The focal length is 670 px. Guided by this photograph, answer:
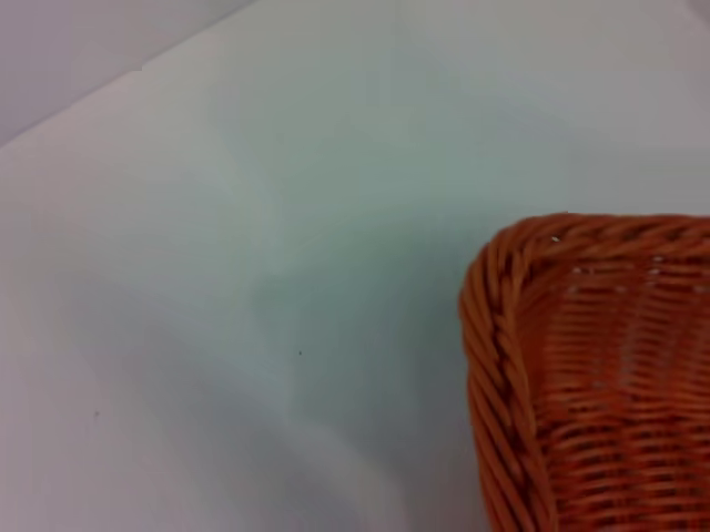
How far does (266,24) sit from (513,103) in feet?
0.51

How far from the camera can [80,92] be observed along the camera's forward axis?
36.9 cm

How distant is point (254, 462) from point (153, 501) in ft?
0.14

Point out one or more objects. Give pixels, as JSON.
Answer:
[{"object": "basket", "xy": [500, 331]}]

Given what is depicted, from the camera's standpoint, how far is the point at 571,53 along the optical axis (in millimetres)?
392

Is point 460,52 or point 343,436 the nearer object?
point 343,436

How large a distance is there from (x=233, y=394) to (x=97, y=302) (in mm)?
81

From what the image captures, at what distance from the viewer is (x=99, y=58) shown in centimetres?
35.9

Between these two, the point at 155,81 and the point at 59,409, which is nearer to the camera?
the point at 59,409

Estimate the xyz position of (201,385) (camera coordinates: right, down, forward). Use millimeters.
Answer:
(-66, 52, 304)

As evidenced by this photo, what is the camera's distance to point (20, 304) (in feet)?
1.05

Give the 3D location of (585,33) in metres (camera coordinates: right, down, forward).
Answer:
(0.139, -0.138, 0.399)

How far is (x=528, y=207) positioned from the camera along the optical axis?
343mm

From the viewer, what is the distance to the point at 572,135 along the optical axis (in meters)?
0.36

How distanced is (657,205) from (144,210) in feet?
0.85

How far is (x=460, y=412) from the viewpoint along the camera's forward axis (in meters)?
0.30

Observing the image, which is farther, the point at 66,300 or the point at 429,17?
the point at 429,17

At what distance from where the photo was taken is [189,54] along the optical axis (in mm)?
395
